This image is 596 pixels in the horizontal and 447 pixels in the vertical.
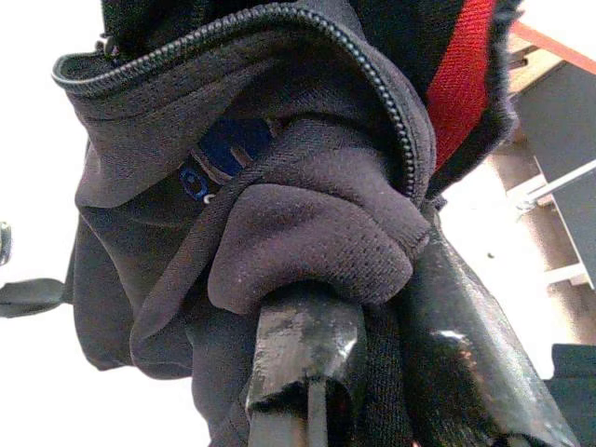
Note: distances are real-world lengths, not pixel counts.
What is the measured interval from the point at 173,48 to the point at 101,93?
18 millimetres

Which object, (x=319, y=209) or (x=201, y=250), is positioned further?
(x=201, y=250)

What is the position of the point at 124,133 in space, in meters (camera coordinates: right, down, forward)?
(-0.039, -0.019, 0.083)

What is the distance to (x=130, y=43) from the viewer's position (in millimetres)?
82

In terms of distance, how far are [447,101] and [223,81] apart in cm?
4.4

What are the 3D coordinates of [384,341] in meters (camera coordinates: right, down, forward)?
(0.014, 0.020, 0.062)

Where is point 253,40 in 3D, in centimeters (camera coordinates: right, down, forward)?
(-0.8, -3.2, 6.6)

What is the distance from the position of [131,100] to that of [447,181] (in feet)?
0.229

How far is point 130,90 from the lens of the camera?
0.240 ft

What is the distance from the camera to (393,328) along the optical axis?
62 millimetres

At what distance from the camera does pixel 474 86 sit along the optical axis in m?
0.071

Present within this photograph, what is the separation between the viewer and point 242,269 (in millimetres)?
62

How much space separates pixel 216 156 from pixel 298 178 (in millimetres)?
55

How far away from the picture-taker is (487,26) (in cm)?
6.4

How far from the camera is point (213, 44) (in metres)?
0.066

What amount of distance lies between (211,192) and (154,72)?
6.1cm

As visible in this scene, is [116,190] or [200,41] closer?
[200,41]

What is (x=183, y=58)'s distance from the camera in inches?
2.69

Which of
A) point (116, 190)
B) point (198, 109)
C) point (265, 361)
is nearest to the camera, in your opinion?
point (265, 361)

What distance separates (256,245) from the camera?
0.203ft

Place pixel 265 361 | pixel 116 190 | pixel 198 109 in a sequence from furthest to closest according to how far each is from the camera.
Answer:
pixel 116 190 > pixel 198 109 > pixel 265 361

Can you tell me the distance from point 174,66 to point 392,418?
0.237 ft
